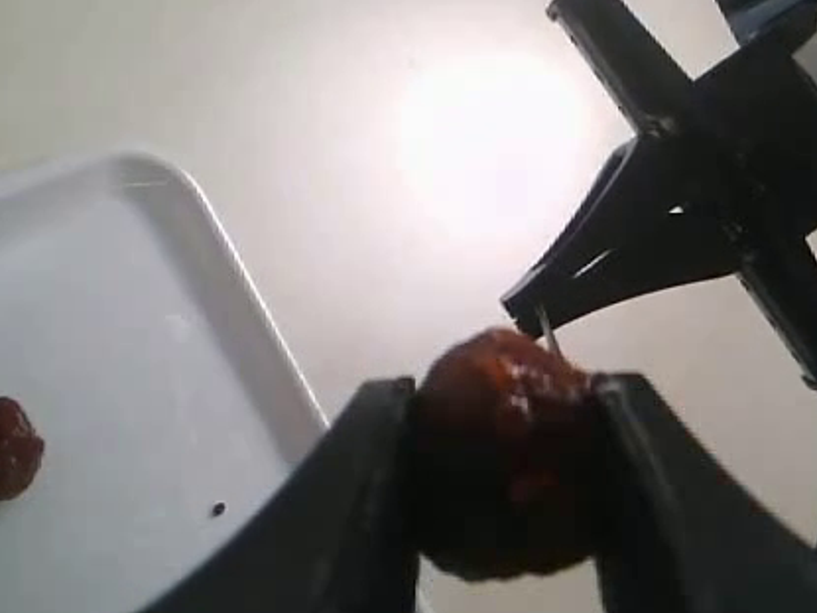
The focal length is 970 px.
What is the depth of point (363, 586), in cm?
8.2
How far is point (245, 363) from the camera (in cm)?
36.5
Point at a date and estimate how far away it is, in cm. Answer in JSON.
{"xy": [506, 477], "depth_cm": 10.6}
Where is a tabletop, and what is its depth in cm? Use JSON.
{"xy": [499, 146], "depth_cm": 54.9}
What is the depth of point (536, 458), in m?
0.107
